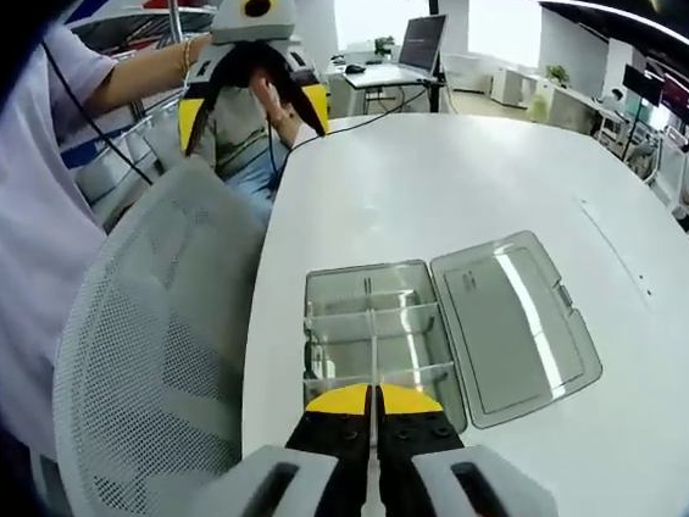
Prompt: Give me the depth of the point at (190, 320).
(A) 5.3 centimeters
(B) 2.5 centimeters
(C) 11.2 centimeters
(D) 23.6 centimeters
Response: (D) 23.6 centimeters

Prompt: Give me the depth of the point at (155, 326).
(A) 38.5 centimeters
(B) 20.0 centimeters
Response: (B) 20.0 centimeters

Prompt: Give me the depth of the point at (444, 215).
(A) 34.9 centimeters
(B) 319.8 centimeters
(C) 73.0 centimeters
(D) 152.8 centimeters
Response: (A) 34.9 centimeters

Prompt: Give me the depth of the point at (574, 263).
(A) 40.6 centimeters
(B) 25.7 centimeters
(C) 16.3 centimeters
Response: (B) 25.7 centimeters

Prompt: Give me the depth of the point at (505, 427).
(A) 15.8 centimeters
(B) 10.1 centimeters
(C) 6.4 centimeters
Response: (A) 15.8 centimeters

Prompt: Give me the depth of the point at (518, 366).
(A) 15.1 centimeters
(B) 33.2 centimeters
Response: (A) 15.1 centimeters

